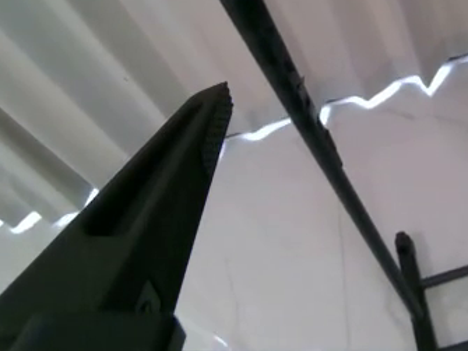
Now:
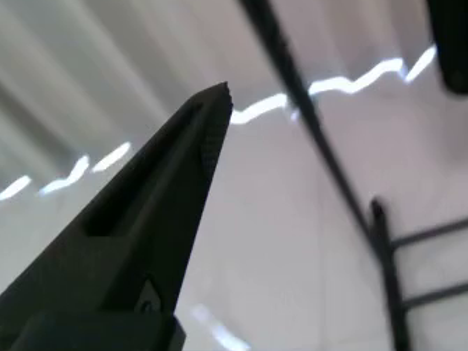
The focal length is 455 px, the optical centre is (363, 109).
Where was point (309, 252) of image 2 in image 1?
[331, 293]
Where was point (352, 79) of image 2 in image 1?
[368, 96]
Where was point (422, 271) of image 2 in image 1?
[456, 315]
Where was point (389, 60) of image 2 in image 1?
[406, 78]
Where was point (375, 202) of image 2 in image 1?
[400, 236]
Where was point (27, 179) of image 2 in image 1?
[39, 214]
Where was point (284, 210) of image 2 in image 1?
[303, 245]
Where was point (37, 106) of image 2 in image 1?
[45, 139]
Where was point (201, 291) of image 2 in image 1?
[218, 337]
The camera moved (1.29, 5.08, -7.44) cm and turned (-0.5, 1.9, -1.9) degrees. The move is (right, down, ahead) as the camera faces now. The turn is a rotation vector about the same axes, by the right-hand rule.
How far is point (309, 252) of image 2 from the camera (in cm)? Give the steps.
In image 1: (331, 293)
Lens distortion: small
Without the rotation = (331, 293) rotated by (0.5, -1.9, 1.9) degrees = (310, 288)
Shift in y = 288 - 252 = 36 px
Pixels from centre = 288 - 109 = 179 px
Depth = (focal length · move down - pixels from centre · move ahead) / shift = (455 · 5.08 - 179 · (-7.44)) / 36 = (2311.4 - (-1331.76)) / 36 = 3643.16 / 36 = 101.2 cm
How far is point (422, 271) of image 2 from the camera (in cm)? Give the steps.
In image 1: (456, 315)
Lens distortion: small
Without the rotation = (456, 315) rotated by (0.5, -1.9, 1.9) degrees = (433, 312)
Shift in y = 312 - 271 = 41 px
Pixels from centre = 312 - 109 = 203 px
Depth = (focal length · move down - pixels from centre · move ahead) / shift = (455 · 5.08 - 203 · (-7.44)) / 41 = (2311.4 - (-1510.32)) / 41 = 3821.72 / 41 = 93.2 cm
